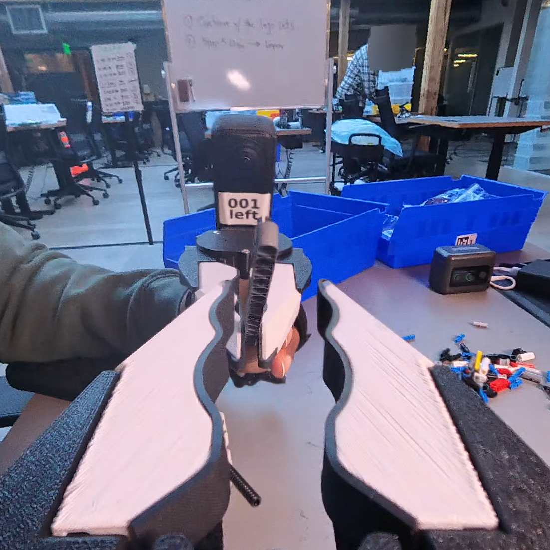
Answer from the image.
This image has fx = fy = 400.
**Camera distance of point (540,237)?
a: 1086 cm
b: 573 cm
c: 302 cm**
c: 302 cm

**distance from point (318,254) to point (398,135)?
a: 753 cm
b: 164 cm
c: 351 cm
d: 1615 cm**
c: 351 cm

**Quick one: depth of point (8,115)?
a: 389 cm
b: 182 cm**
a: 389 cm

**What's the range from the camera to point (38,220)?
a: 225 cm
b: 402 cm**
b: 402 cm

